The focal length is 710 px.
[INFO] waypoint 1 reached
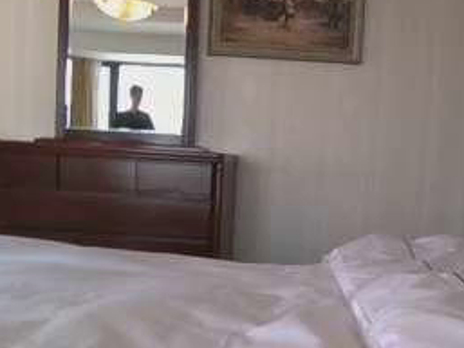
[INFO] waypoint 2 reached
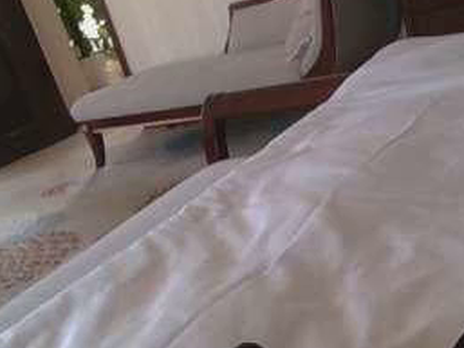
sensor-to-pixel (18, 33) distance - 5.0 m
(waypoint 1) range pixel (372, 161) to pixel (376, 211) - 0.3 m
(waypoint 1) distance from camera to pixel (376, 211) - 3.6 m
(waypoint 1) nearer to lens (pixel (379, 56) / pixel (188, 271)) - pixel (188, 271)
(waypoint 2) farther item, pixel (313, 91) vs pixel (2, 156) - pixel (2, 156)
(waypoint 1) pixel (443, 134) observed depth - 3.6 m
